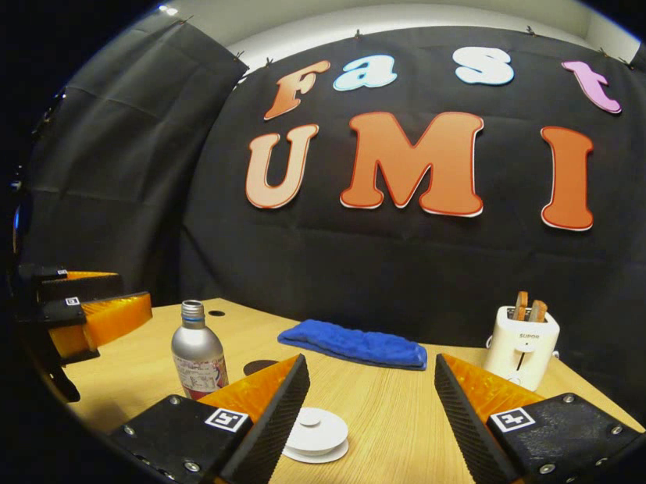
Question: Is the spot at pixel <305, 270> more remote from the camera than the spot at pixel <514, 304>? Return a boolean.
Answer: true

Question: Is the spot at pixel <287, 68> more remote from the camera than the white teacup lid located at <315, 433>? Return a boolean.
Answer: true

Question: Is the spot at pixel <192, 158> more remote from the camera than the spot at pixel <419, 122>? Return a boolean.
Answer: true

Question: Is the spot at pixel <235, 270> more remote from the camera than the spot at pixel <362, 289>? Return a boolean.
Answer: true

